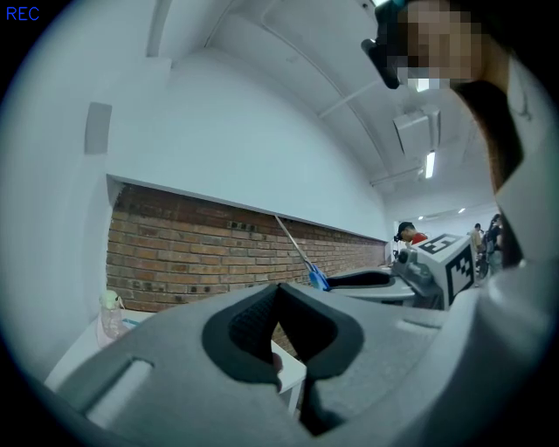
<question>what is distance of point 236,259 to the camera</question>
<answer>82.9 cm</answer>
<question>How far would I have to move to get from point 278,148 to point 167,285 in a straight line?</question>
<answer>122.1 cm</answer>
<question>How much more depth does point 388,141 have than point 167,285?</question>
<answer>151.5 cm</answer>
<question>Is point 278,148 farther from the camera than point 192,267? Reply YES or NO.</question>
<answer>YES</answer>
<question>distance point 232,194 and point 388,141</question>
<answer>329.5 cm</answer>
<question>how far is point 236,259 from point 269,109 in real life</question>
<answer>133.6 cm</answer>
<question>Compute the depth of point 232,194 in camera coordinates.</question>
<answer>72.3 cm</answer>
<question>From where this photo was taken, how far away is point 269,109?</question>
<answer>101.5 cm</answer>
